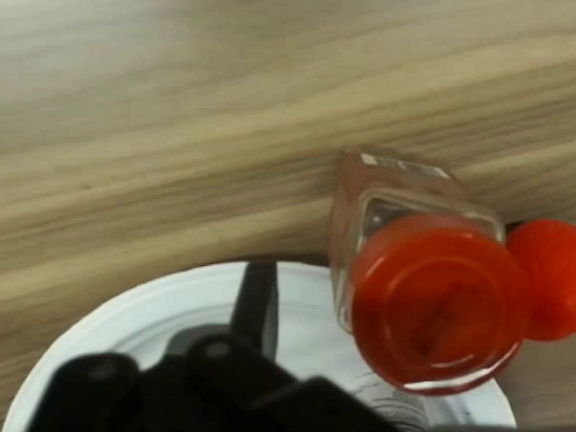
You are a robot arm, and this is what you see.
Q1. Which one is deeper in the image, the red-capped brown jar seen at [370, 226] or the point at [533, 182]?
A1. point at [533, 182]

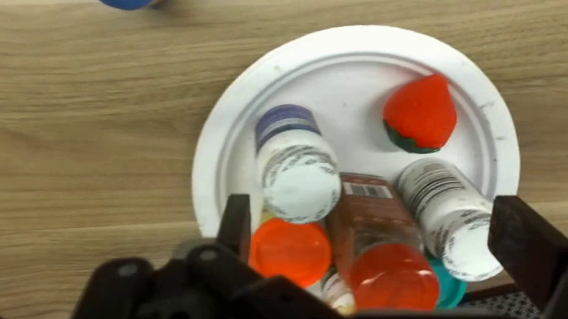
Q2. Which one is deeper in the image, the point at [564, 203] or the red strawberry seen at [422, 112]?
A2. point at [564, 203]

